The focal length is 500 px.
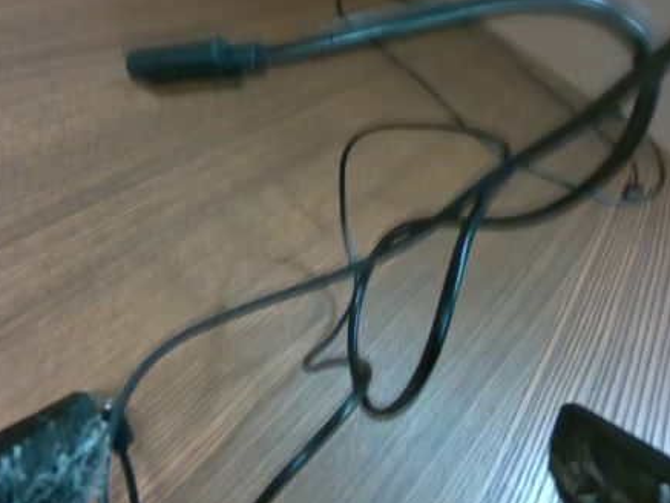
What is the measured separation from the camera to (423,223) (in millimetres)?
375

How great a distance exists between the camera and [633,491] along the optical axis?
2.80 inches

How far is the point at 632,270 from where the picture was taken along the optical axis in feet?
1.43

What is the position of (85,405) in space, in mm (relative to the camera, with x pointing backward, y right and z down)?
(-90, -45, 28)

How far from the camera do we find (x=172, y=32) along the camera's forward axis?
41.7cm

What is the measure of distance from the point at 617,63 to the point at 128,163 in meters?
0.58

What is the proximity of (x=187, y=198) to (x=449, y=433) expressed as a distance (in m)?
0.21

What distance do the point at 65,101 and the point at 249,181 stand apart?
0.13 meters

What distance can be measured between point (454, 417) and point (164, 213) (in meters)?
0.21

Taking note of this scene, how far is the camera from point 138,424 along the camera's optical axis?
23.0 cm

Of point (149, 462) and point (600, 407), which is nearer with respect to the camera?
point (149, 462)

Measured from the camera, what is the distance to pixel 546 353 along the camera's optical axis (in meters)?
0.34

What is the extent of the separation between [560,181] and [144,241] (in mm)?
390

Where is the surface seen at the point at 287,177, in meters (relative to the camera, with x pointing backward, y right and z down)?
(-0.361, -0.034, -0.054)

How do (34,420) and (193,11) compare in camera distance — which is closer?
(34,420)

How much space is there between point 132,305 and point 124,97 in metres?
0.17

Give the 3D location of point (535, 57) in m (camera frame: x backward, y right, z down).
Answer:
(-0.651, 0.265, -0.256)

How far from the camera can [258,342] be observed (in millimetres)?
275

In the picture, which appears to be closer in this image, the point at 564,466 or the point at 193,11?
the point at 564,466

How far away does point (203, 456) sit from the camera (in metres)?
0.23

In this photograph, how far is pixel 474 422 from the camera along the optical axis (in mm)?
291

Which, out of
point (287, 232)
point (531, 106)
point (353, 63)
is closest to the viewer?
point (287, 232)

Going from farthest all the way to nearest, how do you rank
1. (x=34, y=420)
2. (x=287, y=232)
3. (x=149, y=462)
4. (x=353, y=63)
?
(x=353, y=63) > (x=287, y=232) > (x=149, y=462) > (x=34, y=420)
